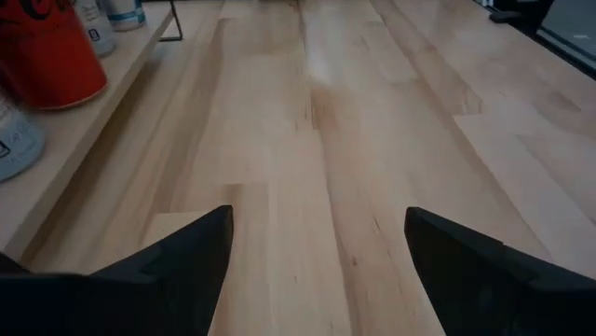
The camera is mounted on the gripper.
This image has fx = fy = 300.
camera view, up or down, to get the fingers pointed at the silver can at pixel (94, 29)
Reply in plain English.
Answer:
From the wrist cam's viewpoint, getting the tool on the silver can at pixel (94, 29) means going up.
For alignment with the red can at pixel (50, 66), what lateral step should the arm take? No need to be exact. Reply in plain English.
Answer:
Relative to the jaws, the side-to-side position of the red can at pixel (50, 66) is 20 cm to the left.
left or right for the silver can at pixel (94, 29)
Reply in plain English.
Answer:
The side of the gripper that the silver can at pixel (94, 29) is on is the left.
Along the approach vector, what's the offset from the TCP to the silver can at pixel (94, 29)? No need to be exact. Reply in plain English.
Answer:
To be level with the silver can at pixel (94, 29), the gripper must still advance 24 cm.
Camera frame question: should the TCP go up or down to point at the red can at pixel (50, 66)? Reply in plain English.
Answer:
To face the red can at pixel (50, 66) head-on, the arm should shift in its camera frame up.
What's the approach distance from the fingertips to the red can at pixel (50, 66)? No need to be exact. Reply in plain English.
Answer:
Only counting the approach direction, the red can at pixel (50, 66) is forward of the fingertip plane by 14 cm.
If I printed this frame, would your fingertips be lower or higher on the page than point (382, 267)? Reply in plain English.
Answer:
The fingertips are higher in the frame.
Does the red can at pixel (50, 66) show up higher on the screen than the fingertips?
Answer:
Yes.
